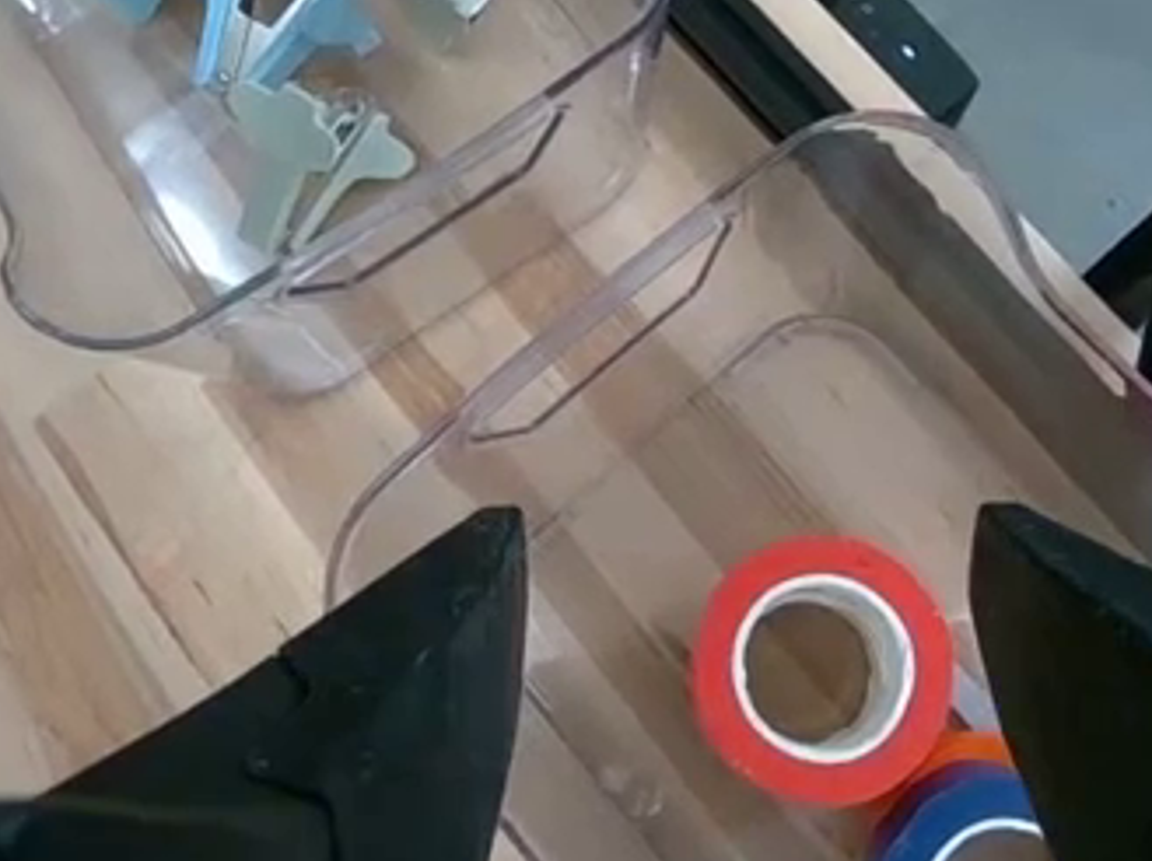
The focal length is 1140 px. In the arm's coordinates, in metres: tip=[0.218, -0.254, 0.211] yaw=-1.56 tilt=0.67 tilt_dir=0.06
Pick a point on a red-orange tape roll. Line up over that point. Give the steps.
Red-orange tape roll: at (821, 666)
Where the gripper would land: (725, 644)
Gap right in the image ~ 0.028 m
Gap up in the image ~ -0.003 m
Image right, in the arm's axes = (cos(yaw), sin(yaw)) = (cos(-1.56), sin(-1.56)) = (0.011, -1.000)
Image up, in the arm's axes = (-sin(yaw), cos(yaw)) = (1.000, 0.011)
Move = gap right * image right + gap up * image up = 0.028 * (0.011, -1.000) + (-0.003) * (1.000, 0.011) = (-0.003, -0.028) m
Goal = tip + move = (0.218, -0.254) + (-0.003, -0.028) = (0.215, -0.282) m
Length of the move = sqrt((-0.003)**2 + (-0.028)**2) = 0.028 m
Lined up before the move (within 0.02 m)? 0.028 >= 0.02, so no
